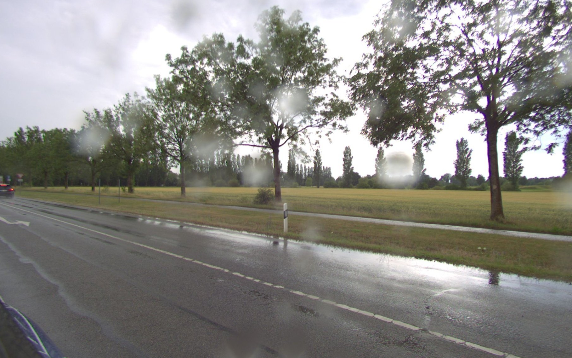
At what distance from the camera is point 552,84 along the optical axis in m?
9.73

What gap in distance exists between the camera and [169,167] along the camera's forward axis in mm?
33629

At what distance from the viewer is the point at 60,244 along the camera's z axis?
7.42 metres

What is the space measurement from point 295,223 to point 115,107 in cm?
3413

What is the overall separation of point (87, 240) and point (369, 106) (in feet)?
35.7

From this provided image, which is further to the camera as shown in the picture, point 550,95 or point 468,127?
point 468,127

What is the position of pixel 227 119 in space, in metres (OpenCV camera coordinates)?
(-3.34, -3.29, 17.78)

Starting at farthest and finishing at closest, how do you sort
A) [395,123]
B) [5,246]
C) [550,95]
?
[395,123], [550,95], [5,246]

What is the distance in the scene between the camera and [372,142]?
15737 millimetres

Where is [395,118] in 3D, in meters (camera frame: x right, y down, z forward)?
(4.52, -2.42, 12.95)

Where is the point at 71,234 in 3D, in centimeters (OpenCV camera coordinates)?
(-614, 155, 894)

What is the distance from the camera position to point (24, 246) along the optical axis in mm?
7219

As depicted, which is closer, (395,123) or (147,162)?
(395,123)

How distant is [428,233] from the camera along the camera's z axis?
33.7 ft

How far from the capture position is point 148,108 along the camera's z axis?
2950 centimetres

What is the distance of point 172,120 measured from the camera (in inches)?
1209

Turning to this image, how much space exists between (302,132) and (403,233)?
15.5 metres

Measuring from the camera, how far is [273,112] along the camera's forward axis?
762 inches

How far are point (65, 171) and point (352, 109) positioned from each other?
61.7 m

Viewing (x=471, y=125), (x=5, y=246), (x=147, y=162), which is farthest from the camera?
(x=147, y=162)

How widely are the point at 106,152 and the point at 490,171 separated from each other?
4362cm

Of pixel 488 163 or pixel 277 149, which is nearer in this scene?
pixel 488 163

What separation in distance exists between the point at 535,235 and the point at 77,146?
54522 mm
